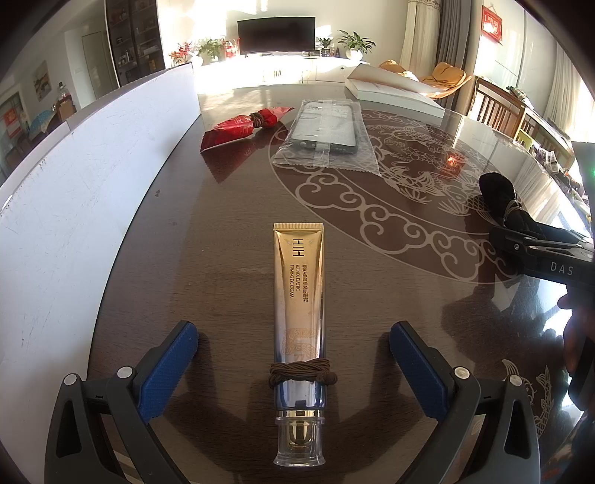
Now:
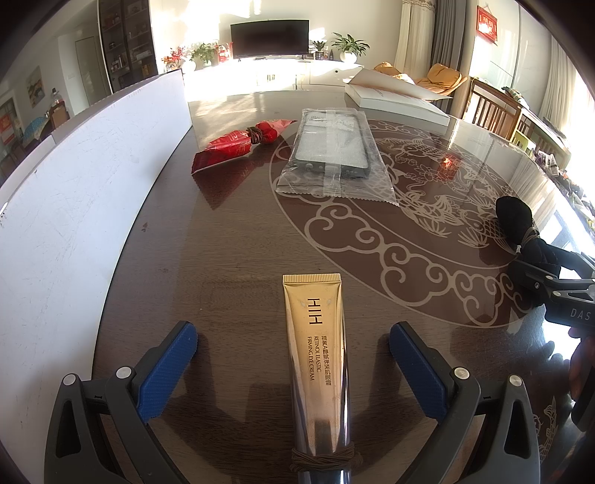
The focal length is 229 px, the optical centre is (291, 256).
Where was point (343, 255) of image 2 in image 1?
[327, 211]
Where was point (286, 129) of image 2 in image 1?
[285, 115]
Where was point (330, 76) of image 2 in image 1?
[335, 73]
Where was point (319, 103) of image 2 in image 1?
[320, 95]
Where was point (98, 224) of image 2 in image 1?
[118, 185]
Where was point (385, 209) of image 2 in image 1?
[368, 179]
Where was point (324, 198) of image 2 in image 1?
[314, 169]
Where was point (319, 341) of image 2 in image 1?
[300, 268]
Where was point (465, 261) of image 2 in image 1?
[444, 224]
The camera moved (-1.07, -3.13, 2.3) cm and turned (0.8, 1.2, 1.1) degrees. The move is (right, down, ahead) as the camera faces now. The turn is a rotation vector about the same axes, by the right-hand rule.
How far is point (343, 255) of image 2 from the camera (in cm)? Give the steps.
In image 1: (327, 211)
Lens distortion: small
Corrected for the turn = (327, 211) rotated by (-0.8, -1.2, -1.1) degrees = (321, 214)
Disparity in y = 214 - 255 = -41 px
Pixels from centre = 214 - 256 = -42 px
Depth = (focal length * move down - pixels from centre * move ahead) / disparity = (229 * (-3.13) - (-42) * 2.3) / (-41) = (-716.77 - (-96.6)) / (-41) = -620.17 / (-41) = 15.1 cm
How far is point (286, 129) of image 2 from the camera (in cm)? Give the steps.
In image 1: (285, 115)
Lens distortion: too large to triangulate
Depth by eye: about 26.6 cm
